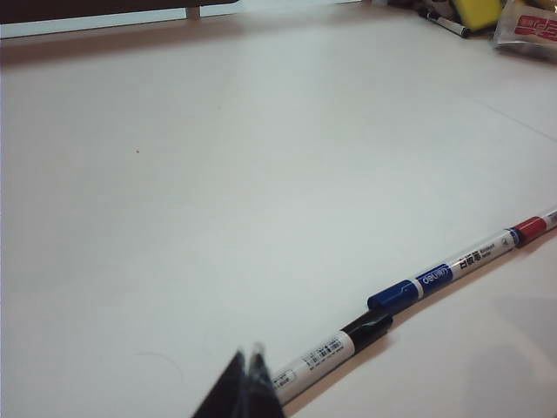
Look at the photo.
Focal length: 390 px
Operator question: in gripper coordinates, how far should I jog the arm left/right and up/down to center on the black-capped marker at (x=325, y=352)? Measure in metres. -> 0.030 right, 0.094 down
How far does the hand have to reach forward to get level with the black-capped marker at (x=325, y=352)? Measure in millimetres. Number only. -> 87
